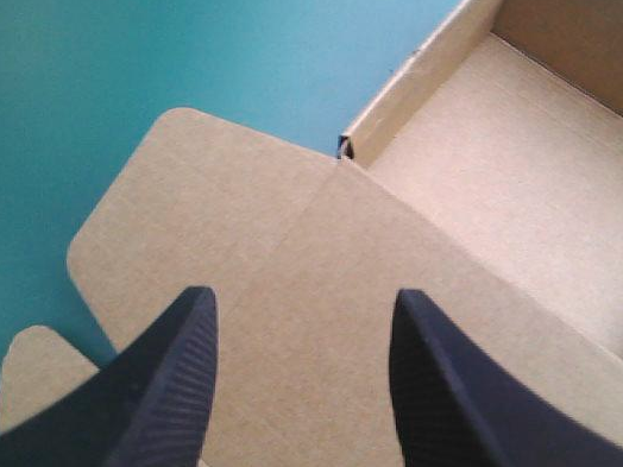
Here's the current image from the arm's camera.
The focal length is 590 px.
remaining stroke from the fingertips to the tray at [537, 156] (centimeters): 30
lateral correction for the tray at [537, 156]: right
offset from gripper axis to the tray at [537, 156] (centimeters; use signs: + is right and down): (17, 6)
